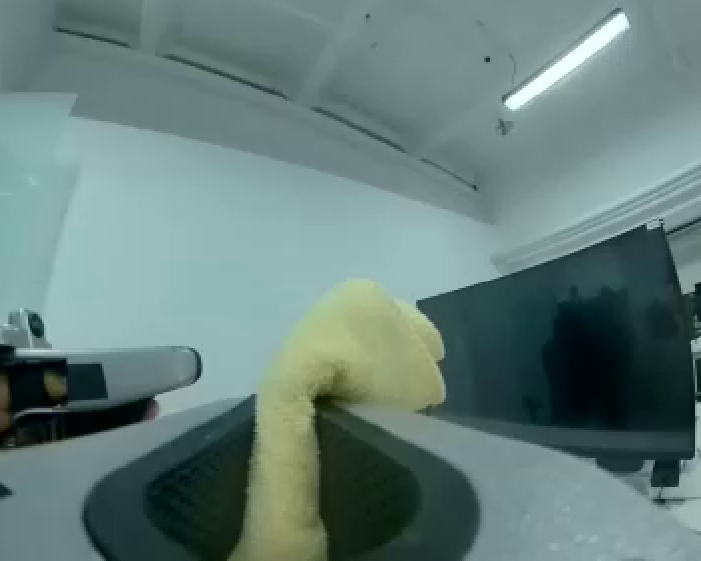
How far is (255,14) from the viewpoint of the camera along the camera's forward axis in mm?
1859

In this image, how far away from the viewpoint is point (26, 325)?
0.12 metres

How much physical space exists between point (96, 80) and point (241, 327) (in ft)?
8.09

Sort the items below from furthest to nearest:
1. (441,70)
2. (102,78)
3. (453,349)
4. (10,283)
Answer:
(441,70) → (102,78) → (10,283) → (453,349)

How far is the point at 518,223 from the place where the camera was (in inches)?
141.58

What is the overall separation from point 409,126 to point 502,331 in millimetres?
3229

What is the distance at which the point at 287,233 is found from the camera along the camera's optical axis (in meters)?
2.05

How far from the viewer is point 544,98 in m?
2.67

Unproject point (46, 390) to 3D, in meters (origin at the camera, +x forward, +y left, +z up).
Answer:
(0.104, 0.154, -0.064)

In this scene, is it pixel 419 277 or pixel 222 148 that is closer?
pixel 222 148

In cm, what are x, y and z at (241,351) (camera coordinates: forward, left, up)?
(166.4, 62.3, -42.7)

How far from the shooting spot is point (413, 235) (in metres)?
2.82

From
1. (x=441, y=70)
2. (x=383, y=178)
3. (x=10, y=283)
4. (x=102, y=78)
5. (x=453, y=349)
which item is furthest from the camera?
(x=383, y=178)

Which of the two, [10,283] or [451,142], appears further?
[451,142]

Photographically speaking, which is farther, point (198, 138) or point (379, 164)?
point (379, 164)

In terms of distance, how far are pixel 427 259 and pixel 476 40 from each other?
6.715 feet

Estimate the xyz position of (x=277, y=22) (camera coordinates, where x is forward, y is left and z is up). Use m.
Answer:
(1.961, 0.519, 2.190)

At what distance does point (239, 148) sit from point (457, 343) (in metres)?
2.33

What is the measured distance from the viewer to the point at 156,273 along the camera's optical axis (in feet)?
4.85

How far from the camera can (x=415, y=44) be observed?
7.310 ft

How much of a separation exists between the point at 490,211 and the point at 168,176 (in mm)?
3855

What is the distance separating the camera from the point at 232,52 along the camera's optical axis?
2178 millimetres

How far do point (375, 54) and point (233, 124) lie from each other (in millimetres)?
1455
